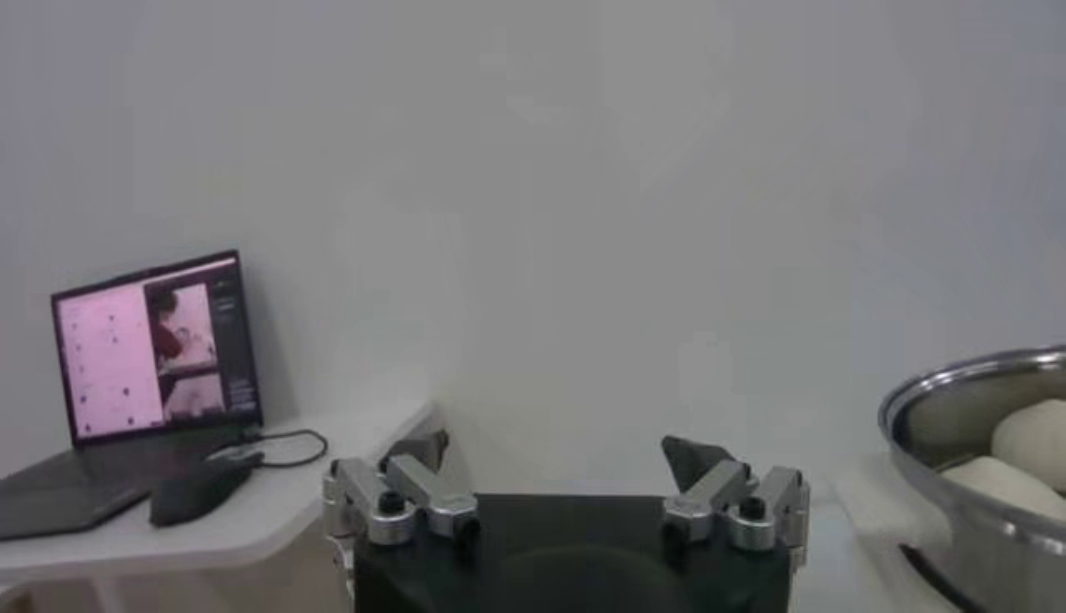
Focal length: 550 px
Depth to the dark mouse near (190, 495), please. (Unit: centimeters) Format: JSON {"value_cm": 50.5}
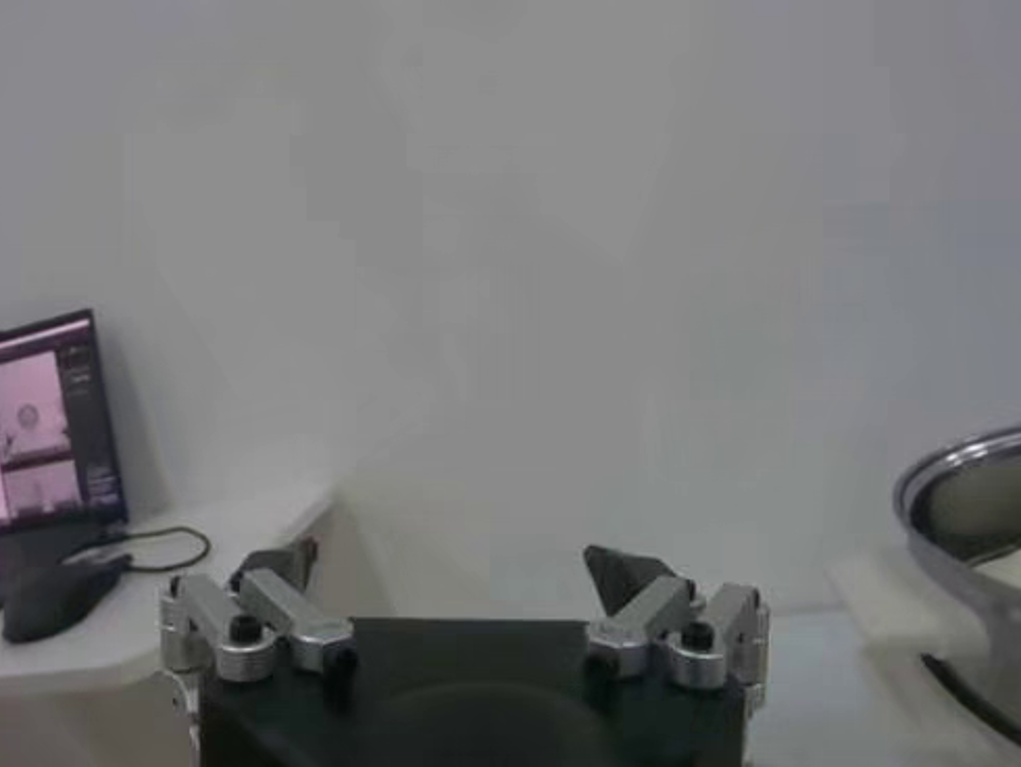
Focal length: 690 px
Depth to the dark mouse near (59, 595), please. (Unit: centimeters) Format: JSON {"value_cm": 53.9}
